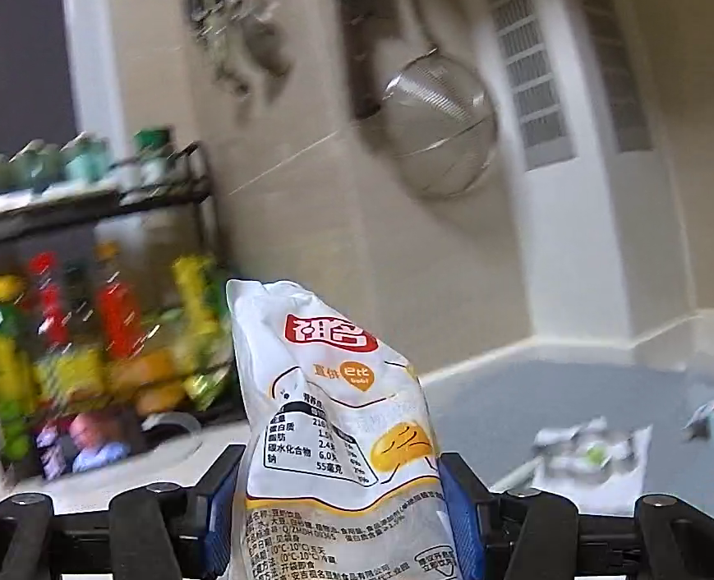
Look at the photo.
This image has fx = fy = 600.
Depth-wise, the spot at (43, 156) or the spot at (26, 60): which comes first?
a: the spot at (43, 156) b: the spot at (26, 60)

a

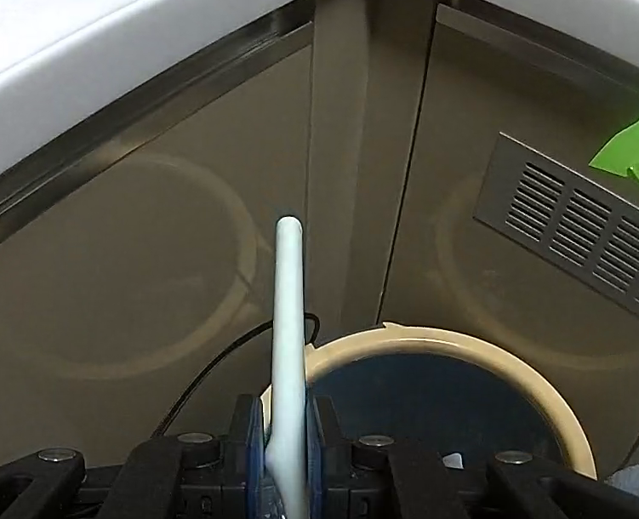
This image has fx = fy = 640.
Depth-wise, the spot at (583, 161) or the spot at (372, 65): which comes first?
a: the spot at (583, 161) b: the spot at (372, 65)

a

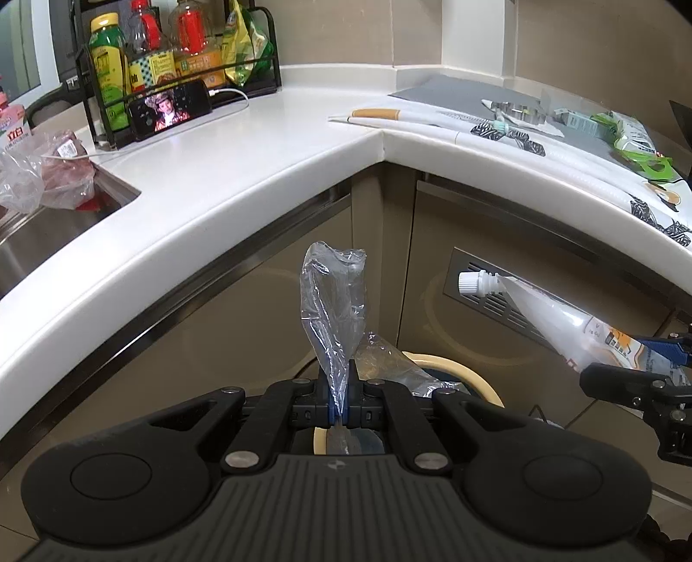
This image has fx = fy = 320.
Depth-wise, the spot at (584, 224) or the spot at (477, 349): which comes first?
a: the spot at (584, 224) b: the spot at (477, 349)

a

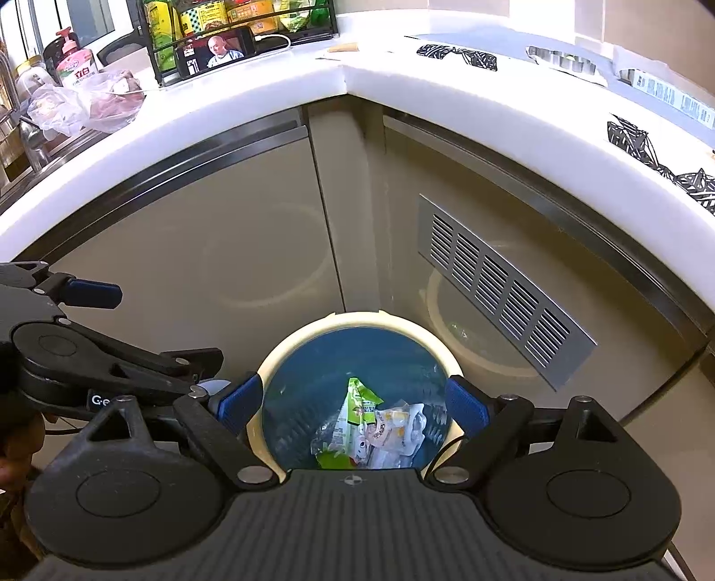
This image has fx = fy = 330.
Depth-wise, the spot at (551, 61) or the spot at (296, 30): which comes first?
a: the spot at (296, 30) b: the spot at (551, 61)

b

